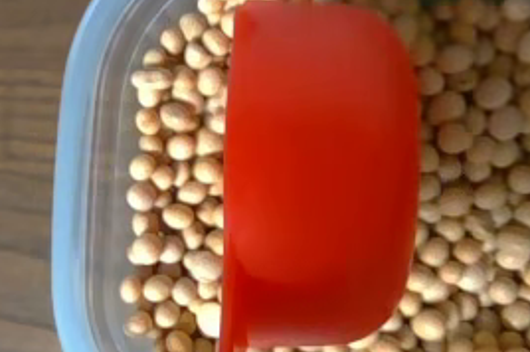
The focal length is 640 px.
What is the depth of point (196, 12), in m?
0.131
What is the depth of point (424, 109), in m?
0.135
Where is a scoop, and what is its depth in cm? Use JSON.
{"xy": [323, 147], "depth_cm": 9.1}
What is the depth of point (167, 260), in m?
0.142
